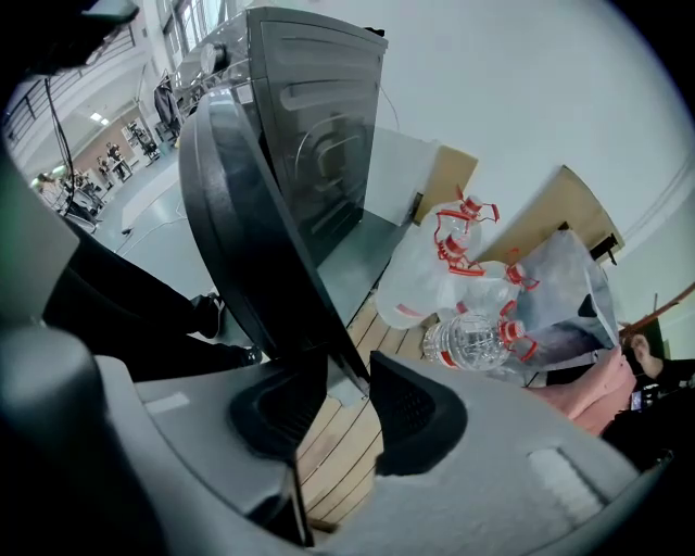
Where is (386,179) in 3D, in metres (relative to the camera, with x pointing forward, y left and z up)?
(0.727, -0.185, 0.462)

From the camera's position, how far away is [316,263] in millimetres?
740

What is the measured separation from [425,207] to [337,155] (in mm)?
626

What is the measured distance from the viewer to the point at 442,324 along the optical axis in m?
0.678

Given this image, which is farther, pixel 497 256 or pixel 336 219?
pixel 497 256

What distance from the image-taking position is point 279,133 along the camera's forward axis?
0.253 metres

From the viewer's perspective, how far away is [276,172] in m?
0.311

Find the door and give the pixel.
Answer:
(262, 218)

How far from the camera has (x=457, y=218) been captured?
0.394m

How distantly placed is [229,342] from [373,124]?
41.55 inches

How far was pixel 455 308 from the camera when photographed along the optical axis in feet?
2.340

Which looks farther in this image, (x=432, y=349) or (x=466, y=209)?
(x=432, y=349)

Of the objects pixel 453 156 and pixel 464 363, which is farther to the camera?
pixel 453 156

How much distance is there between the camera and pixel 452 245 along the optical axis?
1.212 ft

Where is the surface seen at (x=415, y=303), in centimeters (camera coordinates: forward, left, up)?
(49.1, -21.1, -9.2)

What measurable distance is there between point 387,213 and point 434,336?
2.253ft

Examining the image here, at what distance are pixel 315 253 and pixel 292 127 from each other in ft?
1.535

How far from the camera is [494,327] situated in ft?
1.349
